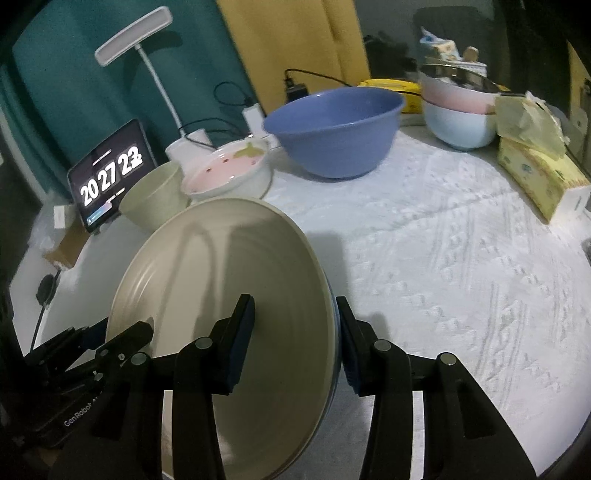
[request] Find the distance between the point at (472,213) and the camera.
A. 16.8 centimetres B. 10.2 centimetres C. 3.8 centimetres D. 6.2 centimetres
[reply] A
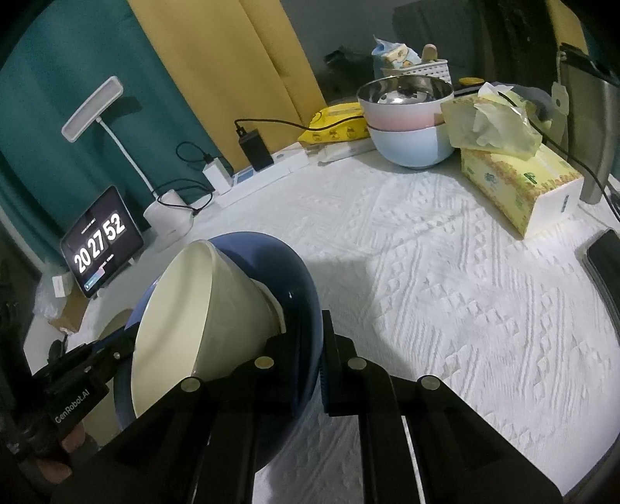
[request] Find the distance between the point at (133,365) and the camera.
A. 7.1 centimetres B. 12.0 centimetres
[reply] B
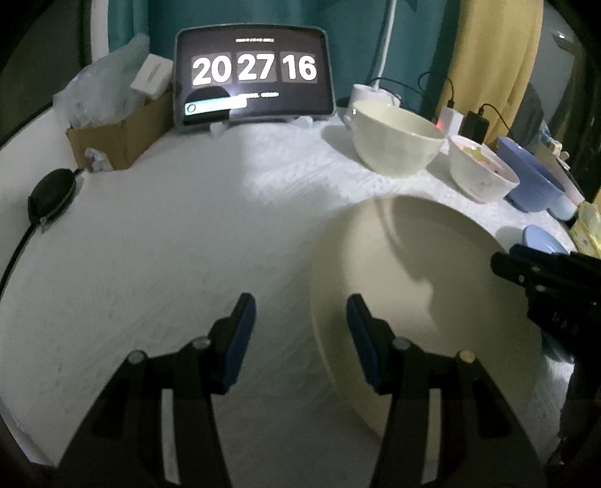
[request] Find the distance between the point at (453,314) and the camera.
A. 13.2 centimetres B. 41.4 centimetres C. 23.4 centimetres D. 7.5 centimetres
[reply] A
